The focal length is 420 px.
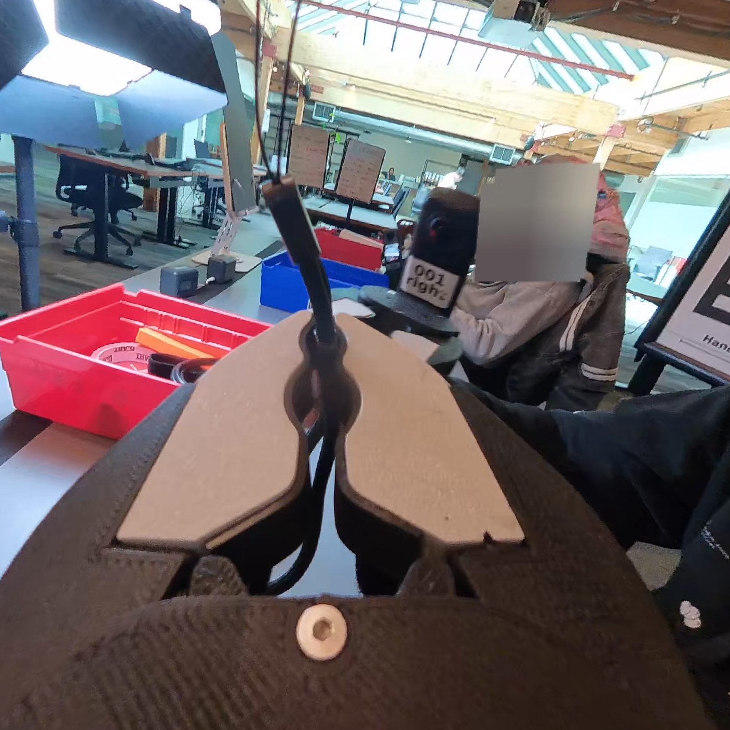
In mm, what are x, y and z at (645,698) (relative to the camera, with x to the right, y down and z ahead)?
(31, 38, 54)

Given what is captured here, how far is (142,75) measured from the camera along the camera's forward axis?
518 millimetres

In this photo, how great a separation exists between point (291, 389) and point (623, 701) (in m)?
0.070

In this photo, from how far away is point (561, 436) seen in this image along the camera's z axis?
46.5 centimetres

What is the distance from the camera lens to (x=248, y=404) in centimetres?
8.8

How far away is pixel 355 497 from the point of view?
0.072 meters

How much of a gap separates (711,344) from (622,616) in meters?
0.825

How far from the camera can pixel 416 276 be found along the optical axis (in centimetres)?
31.2

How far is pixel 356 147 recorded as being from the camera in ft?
7.905

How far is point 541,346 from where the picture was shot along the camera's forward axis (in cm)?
111.8

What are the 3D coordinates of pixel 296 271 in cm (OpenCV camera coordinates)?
(-15.6, -20.8, 89.2)

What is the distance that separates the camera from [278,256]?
1.013 meters

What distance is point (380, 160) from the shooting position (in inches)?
97.01

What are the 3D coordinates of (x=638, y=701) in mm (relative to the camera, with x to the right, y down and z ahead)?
(30, 38, 53)

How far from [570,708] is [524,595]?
0.045 ft
